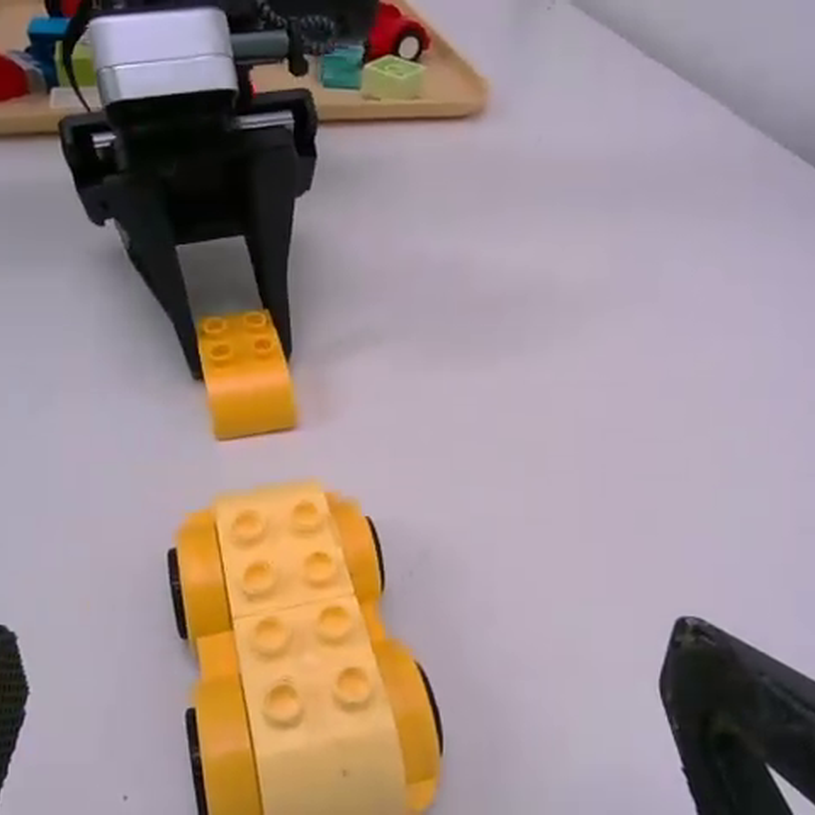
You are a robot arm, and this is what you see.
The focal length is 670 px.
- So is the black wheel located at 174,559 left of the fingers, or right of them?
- left
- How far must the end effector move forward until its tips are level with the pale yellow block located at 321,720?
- 34 mm
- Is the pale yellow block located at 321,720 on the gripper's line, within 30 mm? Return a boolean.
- false
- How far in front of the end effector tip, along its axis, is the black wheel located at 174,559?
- 86 mm
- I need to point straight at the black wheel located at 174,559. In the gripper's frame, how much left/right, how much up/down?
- left by 48 mm / down by 50 mm
